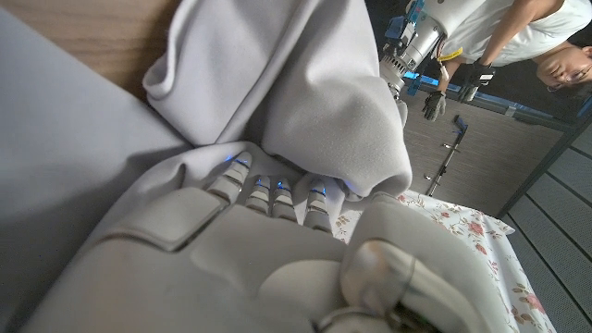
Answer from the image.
How much is the distance from the spot at (507, 123) to the spot at (499, 280)?
[A] 0.88 m
[B] 1.36 m
[C] 0.57 m
Answer: B
How much is the distance from the spot at (515, 156) to the spot at (533, 169)?
[A] 0.35 m
[B] 0.17 m
Answer: B
How much is the distance from the spot at (486, 184) to the spot at (483, 178)?
[A] 0.06 m
[B] 0.12 m
Answer: A
Tell me: the spot at (507, 123) or the spot at (499, 280), which is nearer the camera?
[A] the spot at (507, 123)
[B] the spot at (499, 280)
Answer: B
Which of the spot at (404, 198) and the spot at (515, 156) is at the greater distance from the camera?
[A] the spot at (404, 198)
[B] the spot at (515, 156)
Answer: B
Tell me the distance between the camera and the spot at (486, 184).
[A] 0.79 m
[B] 1.72 m
Answer: B
Quick one: depth of the spot at (483, 178)?
[A] 1.71 m
[B] 1.14 m
[C] 0.76 m
[D] 0.51 m
Answer: A
